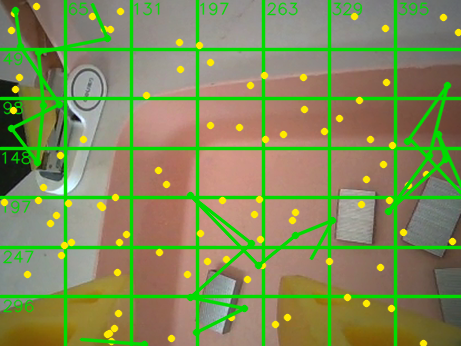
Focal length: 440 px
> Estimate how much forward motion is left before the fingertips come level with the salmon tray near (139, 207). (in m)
0.068 m.
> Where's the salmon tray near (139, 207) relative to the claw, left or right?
Left.
